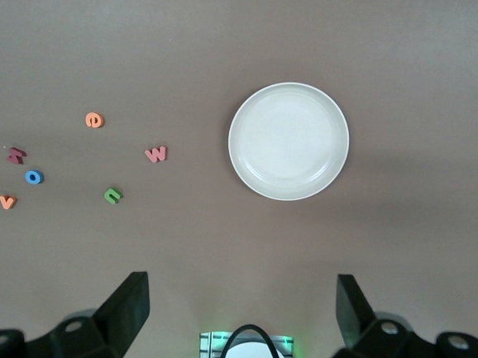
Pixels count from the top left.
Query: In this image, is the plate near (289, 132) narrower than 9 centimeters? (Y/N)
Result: N
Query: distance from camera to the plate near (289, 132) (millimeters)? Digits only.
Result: 539
